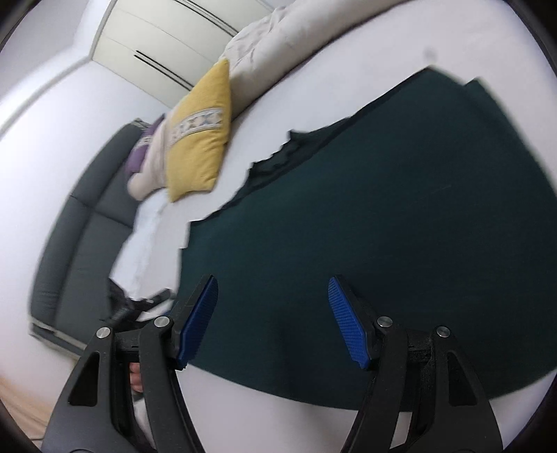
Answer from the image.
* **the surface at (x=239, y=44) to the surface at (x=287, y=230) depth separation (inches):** 16.1
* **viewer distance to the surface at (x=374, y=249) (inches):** 6.1
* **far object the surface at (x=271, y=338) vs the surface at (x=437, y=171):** surface at (x=271, y=338)
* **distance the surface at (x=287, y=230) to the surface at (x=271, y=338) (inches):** 4.4
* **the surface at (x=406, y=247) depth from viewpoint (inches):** 5.4
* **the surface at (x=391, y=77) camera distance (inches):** 8.6
